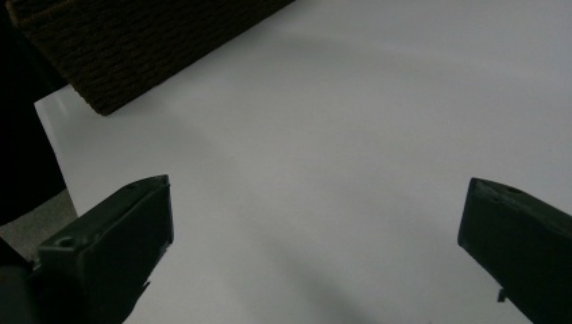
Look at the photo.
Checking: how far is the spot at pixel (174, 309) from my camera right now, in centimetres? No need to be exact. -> 18 centimetres
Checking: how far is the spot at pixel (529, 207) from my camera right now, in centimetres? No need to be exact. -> 7 centimetres
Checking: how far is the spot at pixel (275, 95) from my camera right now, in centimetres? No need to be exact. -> 31 centimetres
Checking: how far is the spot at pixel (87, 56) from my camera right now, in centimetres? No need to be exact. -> 33 centimetres
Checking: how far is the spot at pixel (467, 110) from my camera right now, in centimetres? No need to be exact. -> 22 centimetres
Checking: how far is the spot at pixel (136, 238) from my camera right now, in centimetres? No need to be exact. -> 6 centimetres
